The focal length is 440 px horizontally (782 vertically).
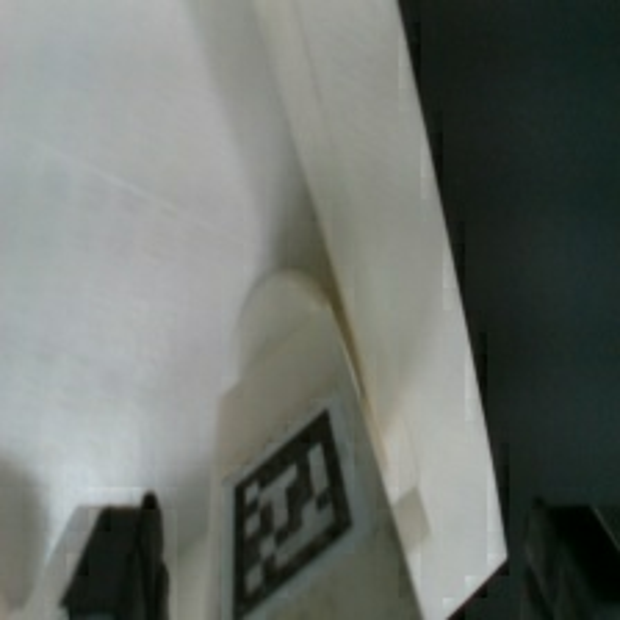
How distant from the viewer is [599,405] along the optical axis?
167 millimetres

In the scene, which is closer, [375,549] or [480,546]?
[375,549]

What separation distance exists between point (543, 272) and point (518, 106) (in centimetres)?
3.5

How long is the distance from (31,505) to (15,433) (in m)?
0.015

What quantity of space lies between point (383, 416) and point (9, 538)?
0.118 metres

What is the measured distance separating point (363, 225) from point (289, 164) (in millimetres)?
31

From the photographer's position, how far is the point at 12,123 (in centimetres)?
11.3

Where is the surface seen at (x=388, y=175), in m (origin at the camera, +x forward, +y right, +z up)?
(0.104, 0.018, 0.017)

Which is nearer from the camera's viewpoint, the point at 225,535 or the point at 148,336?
the point at 225,535

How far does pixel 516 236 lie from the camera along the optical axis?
0.480 feet

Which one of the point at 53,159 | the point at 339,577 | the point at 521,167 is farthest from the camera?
the point at 521,167

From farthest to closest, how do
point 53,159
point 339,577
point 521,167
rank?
1. point 521,167
2. point 53,159
3. point 339,577

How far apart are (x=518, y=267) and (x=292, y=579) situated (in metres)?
0.113

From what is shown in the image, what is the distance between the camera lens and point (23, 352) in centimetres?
12.5

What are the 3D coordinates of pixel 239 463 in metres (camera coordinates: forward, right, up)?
(0.089, -0.015, -0.018)

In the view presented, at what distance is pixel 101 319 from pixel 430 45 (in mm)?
106

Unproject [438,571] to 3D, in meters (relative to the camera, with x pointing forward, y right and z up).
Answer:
(0.131, 0.037, -0.045)

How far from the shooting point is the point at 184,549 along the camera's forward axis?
14.7 cm

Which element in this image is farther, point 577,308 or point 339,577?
point 577,308

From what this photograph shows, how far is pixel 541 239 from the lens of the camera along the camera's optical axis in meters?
0.148

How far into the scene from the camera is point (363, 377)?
0.377ft

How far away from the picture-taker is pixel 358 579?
64mm

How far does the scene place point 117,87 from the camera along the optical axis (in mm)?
115
